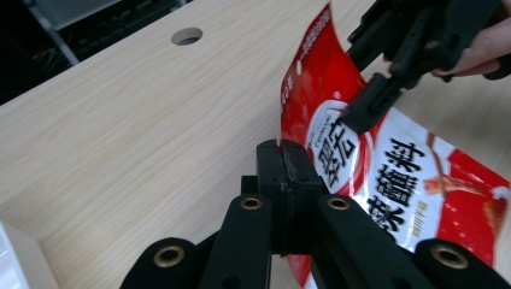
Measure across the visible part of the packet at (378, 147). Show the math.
Physical size ≈ 19.2 cm
Endpoints: (292, 62), (492, 258)
Apparent size = √((492 − 292)² + (258 − 62)²) = 280 px
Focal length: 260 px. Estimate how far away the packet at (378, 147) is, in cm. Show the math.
Depth = focal length × physical size ÷ apparent size = 260 × 19.2 ÷ 280 = 17.8 cm
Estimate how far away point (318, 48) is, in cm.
18.3
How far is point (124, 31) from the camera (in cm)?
183.9
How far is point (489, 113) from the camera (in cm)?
26.4
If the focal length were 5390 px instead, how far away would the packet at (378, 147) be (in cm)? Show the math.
Depth = focal length × physical size ÷ apparent size = 5390 × 19.2 ÷ 280 = 369.6 cm
